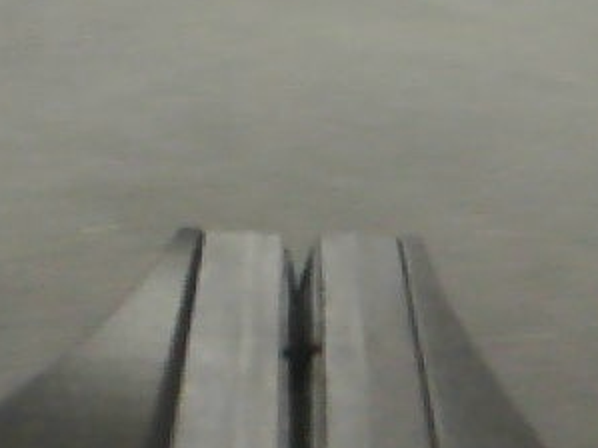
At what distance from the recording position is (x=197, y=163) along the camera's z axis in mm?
453

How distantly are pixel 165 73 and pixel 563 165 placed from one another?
0.219m

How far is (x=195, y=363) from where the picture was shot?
0.094 metres

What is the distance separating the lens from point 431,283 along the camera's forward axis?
0.114 metres

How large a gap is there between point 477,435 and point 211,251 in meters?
0.040

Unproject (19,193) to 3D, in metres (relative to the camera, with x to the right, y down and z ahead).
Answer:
(-0.119, -0.013, 0.419)

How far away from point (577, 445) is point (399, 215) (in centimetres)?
13.7

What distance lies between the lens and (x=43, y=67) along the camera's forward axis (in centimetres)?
54.3

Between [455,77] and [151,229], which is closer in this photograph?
[151,229]

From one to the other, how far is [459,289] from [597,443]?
0.083m

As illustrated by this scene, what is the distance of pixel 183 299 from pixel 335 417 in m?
0.024

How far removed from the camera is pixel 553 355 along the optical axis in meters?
0.347

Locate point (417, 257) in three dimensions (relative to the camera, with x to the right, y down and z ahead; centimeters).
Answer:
(1.4, 0.4, 11.8)

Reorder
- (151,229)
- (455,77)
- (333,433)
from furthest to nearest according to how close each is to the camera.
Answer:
(455,77) → (151,229) → (333,433)

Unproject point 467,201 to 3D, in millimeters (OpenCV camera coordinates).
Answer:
(73, -10, 436)

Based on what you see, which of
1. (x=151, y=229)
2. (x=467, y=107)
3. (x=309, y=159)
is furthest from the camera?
(x=467, y=107)

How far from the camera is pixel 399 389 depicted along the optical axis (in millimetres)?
93

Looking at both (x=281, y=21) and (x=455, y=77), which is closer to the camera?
(x=455, y=77)

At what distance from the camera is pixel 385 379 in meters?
0.094

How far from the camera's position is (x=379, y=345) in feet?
0.324

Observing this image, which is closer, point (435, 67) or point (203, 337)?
point (203, 337)

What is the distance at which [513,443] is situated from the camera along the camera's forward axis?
8.8cm
